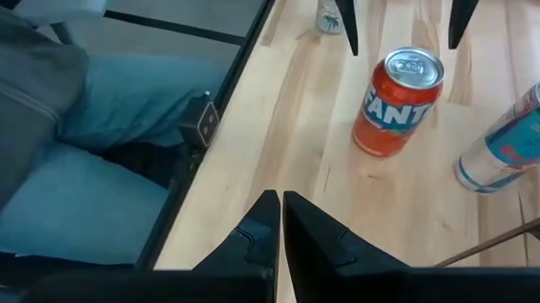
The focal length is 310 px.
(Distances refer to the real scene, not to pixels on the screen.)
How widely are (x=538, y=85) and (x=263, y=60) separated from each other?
32.1cm

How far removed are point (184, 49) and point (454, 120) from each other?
5.271ft

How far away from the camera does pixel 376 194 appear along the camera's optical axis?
14.17 inches

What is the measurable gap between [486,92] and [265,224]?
18.64 inches

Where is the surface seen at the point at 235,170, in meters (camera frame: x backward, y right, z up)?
(-0.376, -0.043, -0.023)

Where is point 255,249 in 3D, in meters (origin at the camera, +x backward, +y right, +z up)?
(-0.065, -0.003, -0.021)

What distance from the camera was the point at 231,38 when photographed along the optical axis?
177.6cm

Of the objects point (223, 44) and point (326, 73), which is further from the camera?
point (223, 44)

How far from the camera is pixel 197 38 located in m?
1.783

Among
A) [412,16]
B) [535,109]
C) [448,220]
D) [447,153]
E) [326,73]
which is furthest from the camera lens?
[412,16]

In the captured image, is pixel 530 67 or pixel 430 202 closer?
pixel 430 202

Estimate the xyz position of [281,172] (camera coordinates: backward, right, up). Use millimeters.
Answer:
(-375, 14, -26)

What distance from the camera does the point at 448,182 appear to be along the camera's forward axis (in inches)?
14.44

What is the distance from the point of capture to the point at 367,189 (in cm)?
36.3

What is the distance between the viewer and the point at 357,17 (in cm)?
51.8

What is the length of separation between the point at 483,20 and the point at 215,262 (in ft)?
2.022

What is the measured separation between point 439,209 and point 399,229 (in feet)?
0.176

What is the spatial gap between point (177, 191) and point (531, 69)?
51.8cm

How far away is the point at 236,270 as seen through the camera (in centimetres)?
5.7

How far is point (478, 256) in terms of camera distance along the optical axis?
1.065 feet

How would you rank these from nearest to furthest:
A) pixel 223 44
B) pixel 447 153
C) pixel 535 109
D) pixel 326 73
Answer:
pixel 535 109
pixel 447 153
pixel 326 73
pixel 223 44

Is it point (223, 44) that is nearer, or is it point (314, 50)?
point (314, 50)

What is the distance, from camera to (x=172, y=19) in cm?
187.7
